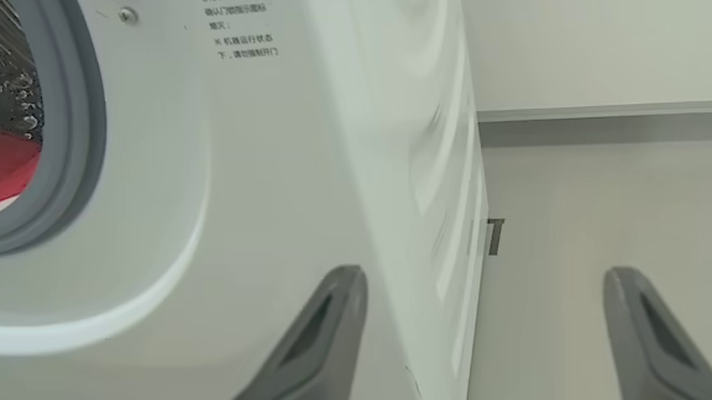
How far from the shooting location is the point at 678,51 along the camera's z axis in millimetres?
816

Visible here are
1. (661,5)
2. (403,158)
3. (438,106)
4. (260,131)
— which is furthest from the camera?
(661,5)

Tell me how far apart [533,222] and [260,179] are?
1.876 feet

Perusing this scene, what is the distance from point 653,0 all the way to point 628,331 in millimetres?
834

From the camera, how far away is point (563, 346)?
623mm

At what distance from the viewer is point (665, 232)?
738mm

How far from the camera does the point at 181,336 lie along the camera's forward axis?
41.3 centimetres

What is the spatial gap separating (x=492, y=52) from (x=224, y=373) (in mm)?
644

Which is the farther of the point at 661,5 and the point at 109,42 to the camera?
the point at 661,5

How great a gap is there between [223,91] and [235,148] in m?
0.029

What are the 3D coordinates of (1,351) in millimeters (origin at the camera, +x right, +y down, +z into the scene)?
(-251, 109, 463)

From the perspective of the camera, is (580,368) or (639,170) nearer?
(580,368)

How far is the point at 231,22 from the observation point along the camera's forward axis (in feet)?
0.946

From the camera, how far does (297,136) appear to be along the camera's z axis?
1.019 ft

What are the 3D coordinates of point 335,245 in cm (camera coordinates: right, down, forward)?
(-1.2, 2.5, 34.4)

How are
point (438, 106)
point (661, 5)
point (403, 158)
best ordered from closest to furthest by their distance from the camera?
point (403, 158) → point (438, 106) → point (661, 5)

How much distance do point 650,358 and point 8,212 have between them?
1.347 feet

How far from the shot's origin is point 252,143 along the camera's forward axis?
1.044 feet

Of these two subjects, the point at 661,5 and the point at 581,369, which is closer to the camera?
the point at 581,369

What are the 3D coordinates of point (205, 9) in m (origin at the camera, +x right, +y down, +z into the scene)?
(-0.064, -0.082, 0.288)

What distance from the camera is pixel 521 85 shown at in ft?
2.986

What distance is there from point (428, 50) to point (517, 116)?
47.7cm

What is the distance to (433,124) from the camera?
20.00 inches
